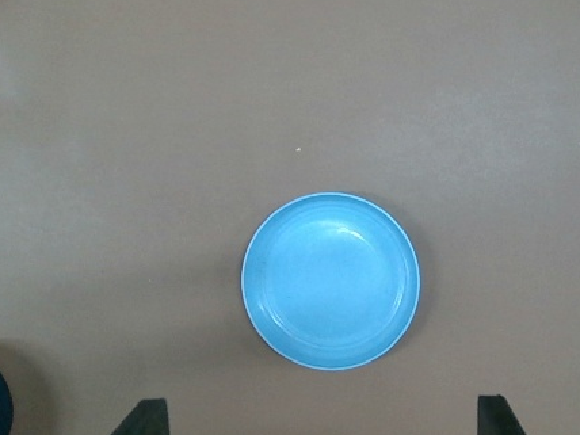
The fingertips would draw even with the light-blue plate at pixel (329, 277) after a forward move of 43 centimeters.
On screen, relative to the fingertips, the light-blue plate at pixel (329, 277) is higher.
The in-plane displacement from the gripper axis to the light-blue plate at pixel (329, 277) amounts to 2 centimeters to the left and 6 centimeters down.
